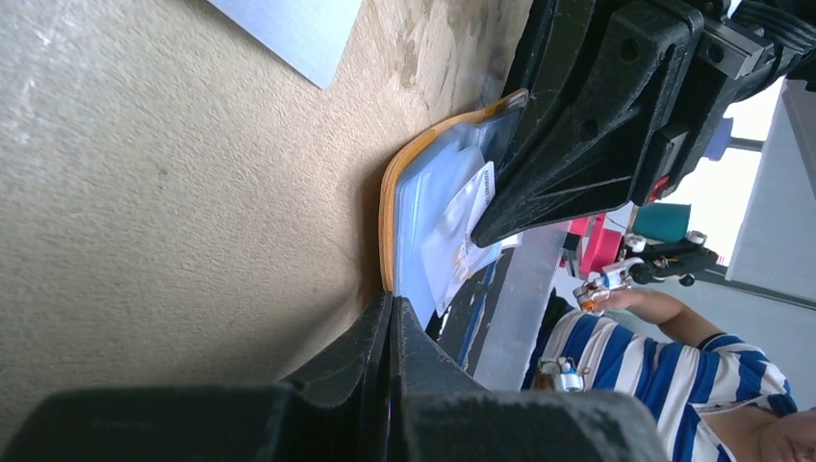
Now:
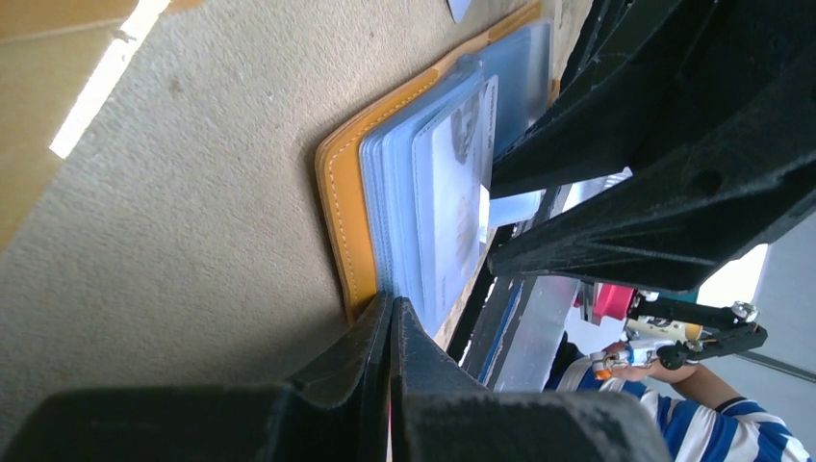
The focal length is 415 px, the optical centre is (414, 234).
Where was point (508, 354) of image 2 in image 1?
[479, 360]
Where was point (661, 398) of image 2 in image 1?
[648, 343]
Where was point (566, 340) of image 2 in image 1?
[554, 295]
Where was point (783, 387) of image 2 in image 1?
[767, 311]
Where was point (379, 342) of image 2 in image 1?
on the gripper
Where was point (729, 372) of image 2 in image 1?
[717, 302]
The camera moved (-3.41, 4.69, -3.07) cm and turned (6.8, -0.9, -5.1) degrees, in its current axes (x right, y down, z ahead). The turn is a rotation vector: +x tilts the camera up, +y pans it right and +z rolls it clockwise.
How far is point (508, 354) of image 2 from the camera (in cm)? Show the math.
Same point in image 1: (479, 360)
Lens distortion: small
Corrected for the turn = (479, 360) rotated by (-6.8, 0.9, 5.1) degrees = (475, 422)
Shift in y = 422 − 354 = 68 px
Pixels from centre = 422 − 234 = 188 px
Depth = (focal length × move down − pixels from centre × move ahead) ÷ shift = (415 × 4.69 − 188 × (-3.07)) ÷ 68 = (1946.35 − (-577.16)) ÷ 68 = 2523.51 ÷ 68 = 37.1 cm
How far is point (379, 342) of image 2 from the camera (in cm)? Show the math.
Same point in image 1: it moves with the camera, so can't triangulate
Estimated depth ≈ 10.0 cm
